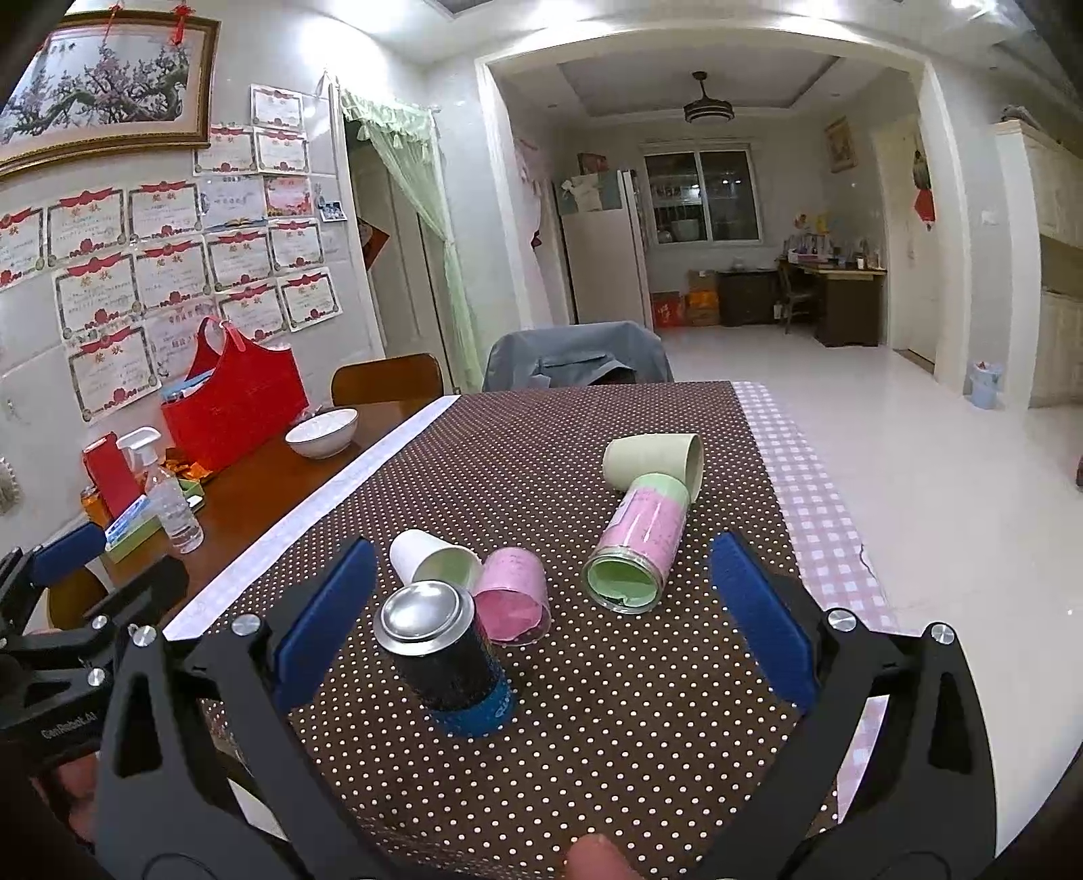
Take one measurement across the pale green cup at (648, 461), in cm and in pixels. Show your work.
Physical size ≈ 11.9 cm
Edges: (603, 455), (703, 469)
Size in pixels = √((703 - 603)² + (469 - 455)²) = 101 px
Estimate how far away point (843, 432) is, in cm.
179.1
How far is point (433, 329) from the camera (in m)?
2.569
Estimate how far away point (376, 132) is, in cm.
157.6
